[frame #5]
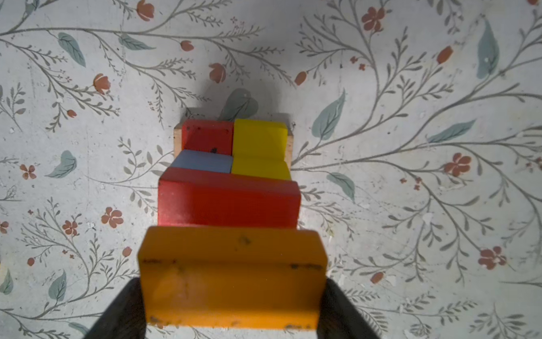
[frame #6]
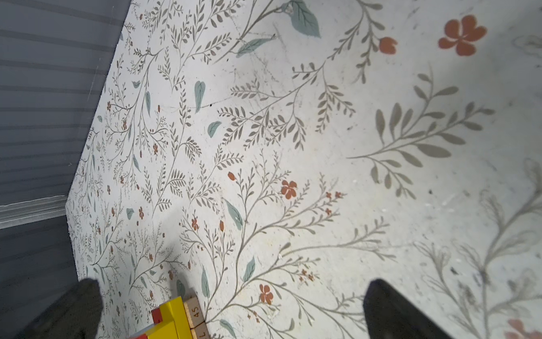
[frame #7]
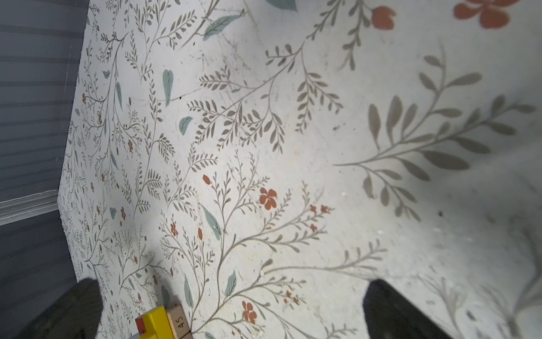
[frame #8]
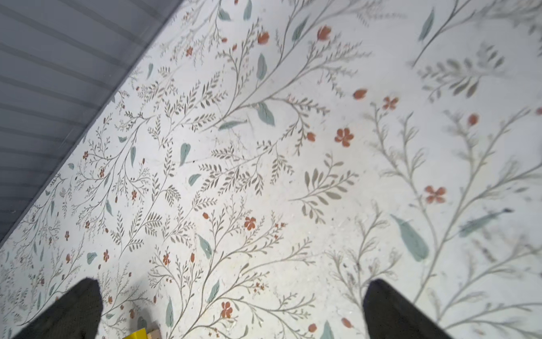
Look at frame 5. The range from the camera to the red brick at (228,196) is 11.1 centimetres.
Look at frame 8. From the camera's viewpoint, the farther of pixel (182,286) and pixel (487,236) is pixel (182,286).
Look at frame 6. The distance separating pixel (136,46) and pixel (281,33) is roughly 25.9 centimetres.
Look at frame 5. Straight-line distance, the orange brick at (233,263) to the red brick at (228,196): 3.2 centimetres.
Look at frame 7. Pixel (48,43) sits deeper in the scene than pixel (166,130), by 12.5 centimetres.
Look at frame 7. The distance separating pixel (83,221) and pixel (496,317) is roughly 63.7 centimetres.
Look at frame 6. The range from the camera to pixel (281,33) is 19.4 centimetres.
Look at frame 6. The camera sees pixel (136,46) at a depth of 34.6 centimetres.
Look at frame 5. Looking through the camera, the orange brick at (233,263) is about 8.4 centimetres away.
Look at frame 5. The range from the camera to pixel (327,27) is 16.0 centimetres.
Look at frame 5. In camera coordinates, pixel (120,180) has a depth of 18.5 centimetres.
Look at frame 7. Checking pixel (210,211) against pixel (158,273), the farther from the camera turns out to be pixel (158,273).
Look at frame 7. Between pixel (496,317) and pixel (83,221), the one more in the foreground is pixel (496,317).
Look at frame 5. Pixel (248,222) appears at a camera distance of 11.5 centimetres.
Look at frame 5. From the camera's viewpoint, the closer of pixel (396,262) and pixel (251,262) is pixel (251,262).
